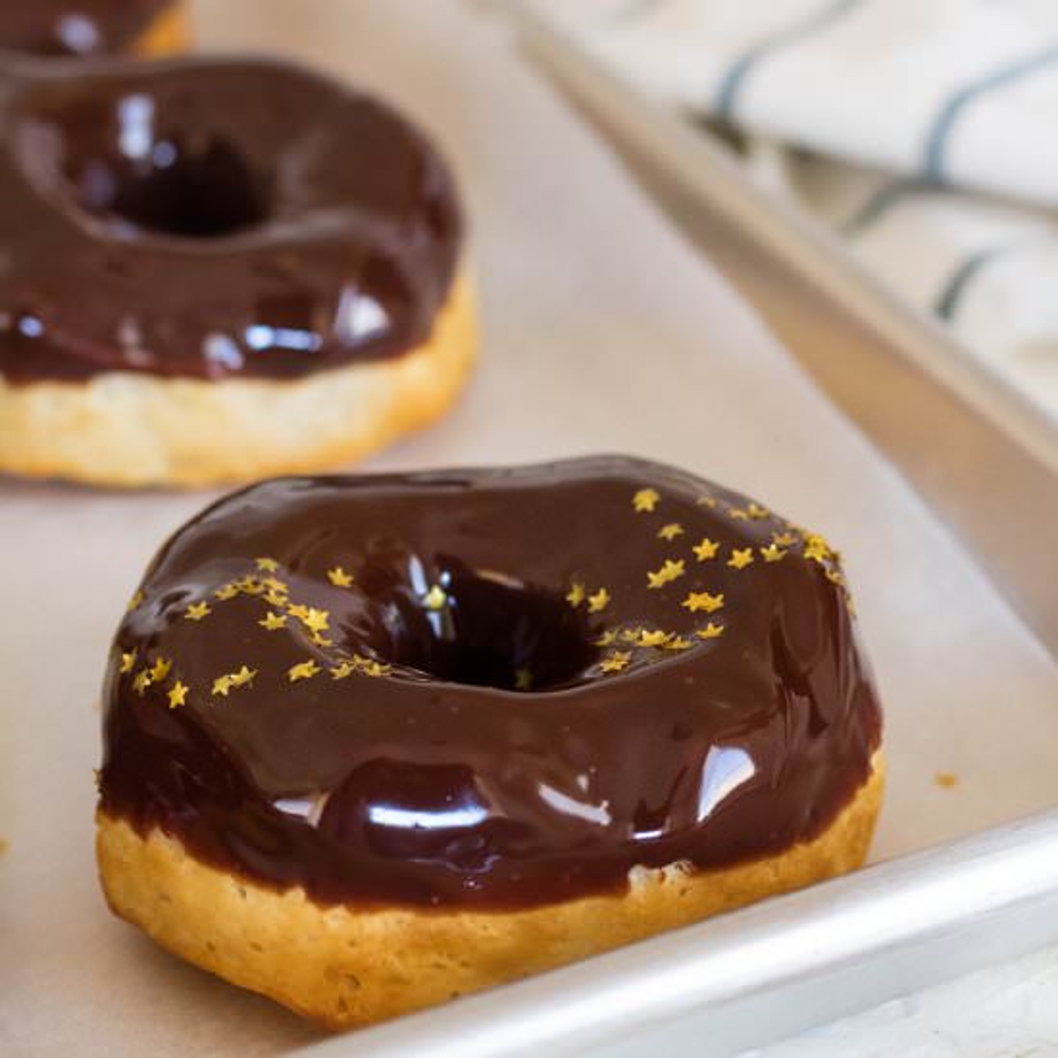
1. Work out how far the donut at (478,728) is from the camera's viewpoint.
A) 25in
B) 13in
B
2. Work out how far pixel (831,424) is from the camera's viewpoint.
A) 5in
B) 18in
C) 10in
B
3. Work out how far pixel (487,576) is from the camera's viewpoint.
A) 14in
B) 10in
A
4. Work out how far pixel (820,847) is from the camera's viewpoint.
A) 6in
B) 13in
B
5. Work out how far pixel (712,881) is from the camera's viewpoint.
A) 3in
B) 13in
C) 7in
B
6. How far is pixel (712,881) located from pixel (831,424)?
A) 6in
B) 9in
A
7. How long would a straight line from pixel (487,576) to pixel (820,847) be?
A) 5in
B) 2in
B
